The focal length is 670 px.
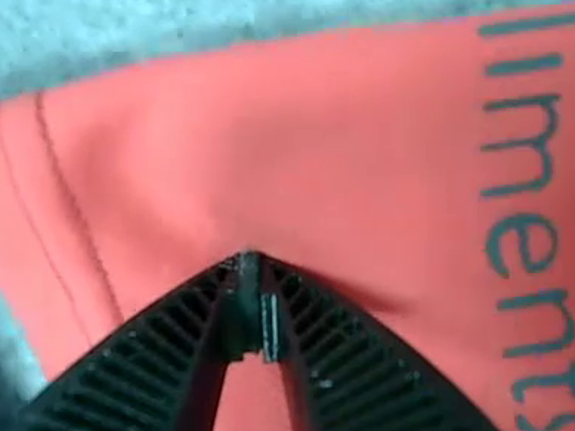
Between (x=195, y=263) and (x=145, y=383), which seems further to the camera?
(x=195, y=263)

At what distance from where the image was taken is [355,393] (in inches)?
3.70

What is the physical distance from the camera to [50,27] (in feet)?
0.38

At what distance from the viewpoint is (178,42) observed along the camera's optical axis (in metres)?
0.12

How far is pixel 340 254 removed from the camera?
0.411 feet

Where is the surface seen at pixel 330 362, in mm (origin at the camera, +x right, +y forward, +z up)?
(6, 99, -21)

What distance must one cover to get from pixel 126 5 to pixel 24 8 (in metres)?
0.02

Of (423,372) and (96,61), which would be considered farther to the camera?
(96,61)

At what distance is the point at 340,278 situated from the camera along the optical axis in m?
0.13

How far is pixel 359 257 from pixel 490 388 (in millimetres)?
37

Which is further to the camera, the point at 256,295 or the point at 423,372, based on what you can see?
the point at 256,295

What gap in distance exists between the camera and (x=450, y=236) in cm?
12.4

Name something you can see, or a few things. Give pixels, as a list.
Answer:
- red shirt (420, 154)

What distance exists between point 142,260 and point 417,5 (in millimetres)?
68

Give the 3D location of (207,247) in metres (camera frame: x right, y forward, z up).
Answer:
(-0.015, 0.124, -0.006)

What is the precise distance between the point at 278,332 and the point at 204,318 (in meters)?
0.01

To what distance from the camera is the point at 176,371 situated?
0.322ft

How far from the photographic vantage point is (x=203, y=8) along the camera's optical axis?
0.380 ft
